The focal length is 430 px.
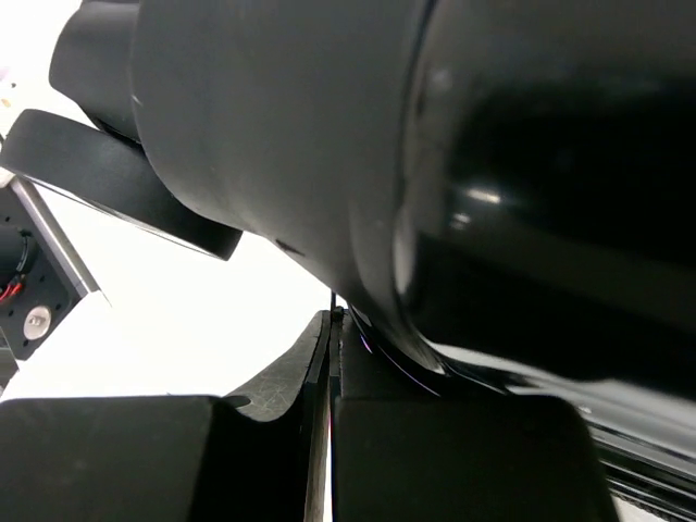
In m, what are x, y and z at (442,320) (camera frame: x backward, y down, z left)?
(-0.067, 0.010, -0.015)

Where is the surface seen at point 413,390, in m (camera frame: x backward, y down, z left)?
(-0.080, 0.025, -0.012)

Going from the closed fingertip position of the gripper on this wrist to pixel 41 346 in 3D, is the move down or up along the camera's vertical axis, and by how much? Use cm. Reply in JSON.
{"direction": "down", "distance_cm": 5.0}

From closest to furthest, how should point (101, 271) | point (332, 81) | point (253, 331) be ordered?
1. point (332, 81)
2. point (253, 331)
3. point (101, 271)

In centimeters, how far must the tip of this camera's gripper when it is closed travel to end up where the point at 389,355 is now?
5.1

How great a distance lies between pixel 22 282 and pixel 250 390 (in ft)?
1.253

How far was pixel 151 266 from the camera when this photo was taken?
1.068 ft

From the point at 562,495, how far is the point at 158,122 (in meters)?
0.075

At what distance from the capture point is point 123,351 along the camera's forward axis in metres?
0.305

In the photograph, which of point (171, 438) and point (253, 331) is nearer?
point (171, 438)

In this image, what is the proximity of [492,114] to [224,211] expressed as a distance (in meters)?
0.053

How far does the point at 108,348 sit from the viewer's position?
0.311 m

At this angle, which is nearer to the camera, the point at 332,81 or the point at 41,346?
the point at 332,81

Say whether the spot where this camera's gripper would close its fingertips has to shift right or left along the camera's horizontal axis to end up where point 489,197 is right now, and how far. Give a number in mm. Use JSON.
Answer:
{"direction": "right", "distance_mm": 22}

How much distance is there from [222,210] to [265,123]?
0.027 m

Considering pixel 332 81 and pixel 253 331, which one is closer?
pixel 332 81

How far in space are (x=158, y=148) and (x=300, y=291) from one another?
207mm

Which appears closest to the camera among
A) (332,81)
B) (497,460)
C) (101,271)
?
(497,460)

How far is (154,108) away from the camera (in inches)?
2.78

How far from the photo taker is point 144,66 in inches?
2.64

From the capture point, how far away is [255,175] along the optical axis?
67mm

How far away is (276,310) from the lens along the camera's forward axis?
28.0 cm

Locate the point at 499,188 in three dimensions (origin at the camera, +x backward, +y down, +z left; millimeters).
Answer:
(-49, -8, -17)

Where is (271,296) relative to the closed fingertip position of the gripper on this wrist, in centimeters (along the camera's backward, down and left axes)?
(-13.6, 0.6, 4.6)

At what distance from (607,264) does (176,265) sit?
0.313 m

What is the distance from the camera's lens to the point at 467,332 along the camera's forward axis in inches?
2.62

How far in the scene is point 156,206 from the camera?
0.342ft
